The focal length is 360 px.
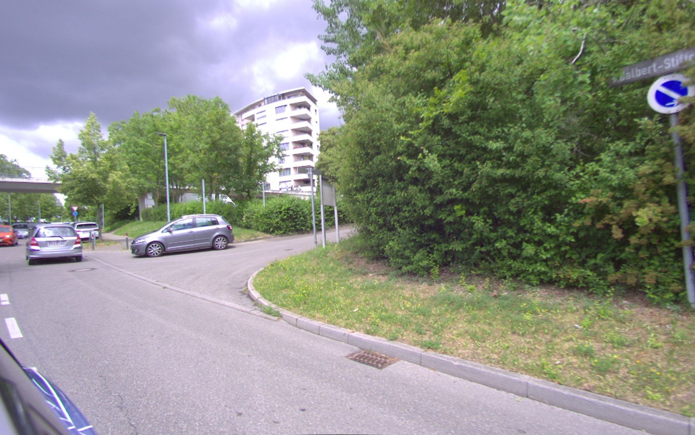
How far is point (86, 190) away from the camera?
864 inches

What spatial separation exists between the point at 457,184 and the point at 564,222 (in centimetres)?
160

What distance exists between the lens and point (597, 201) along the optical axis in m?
4.57

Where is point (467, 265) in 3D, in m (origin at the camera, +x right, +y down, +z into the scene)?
(2.20, 0.84, 6.35)

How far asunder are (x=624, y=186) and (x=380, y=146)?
3.71 m

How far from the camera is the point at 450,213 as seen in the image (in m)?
6.08

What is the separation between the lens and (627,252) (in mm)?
4777

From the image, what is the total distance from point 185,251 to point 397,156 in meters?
12.0

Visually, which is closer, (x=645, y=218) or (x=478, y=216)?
(x=645, y=218)

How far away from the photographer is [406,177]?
646 centimetres

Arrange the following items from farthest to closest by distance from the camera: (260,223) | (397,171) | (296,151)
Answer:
(296,151) → (260,223) → (397,171)

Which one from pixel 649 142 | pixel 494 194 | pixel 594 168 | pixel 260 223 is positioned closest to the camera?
pixel 649 142

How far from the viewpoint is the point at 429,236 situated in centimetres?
659

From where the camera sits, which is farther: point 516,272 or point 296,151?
point 296,151

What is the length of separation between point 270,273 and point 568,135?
686cm

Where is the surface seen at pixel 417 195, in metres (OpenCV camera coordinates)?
(1.25, -0.33, 6.04)

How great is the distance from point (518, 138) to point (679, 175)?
1731 millimetres

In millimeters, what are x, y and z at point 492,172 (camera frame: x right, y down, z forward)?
(2106, -595, 5062)

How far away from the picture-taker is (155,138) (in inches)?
1241

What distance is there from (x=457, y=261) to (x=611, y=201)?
8.95ft

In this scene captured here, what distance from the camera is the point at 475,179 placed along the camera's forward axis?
18.5 ft

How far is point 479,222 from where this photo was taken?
18.6 feet

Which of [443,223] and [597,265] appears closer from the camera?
[597,265]
